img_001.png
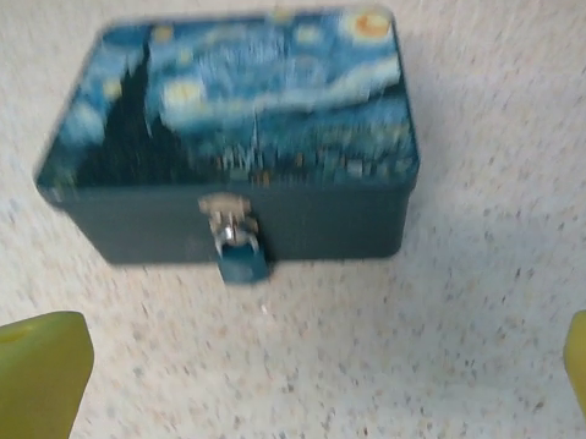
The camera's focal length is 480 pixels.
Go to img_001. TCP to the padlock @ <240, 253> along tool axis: 12 cm
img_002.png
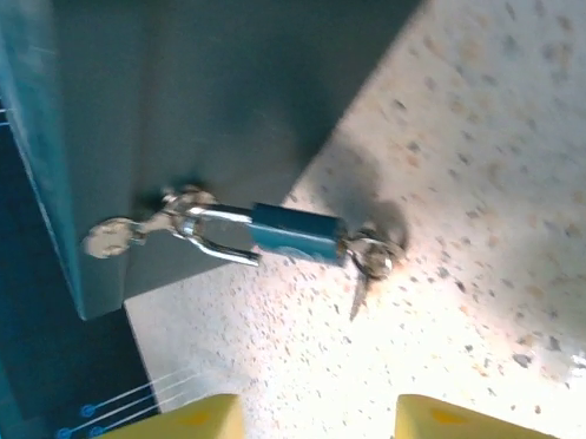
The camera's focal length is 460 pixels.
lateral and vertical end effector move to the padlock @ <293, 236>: Left by 1 cm, then up by 2 cm
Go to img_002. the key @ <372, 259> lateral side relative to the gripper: Right
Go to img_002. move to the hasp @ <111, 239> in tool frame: Left by 6 cm, then up by 2 cm, then forward by 4 cm
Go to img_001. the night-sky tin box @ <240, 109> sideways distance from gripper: Left by 4 cm
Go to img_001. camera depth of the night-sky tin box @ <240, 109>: 23 cm
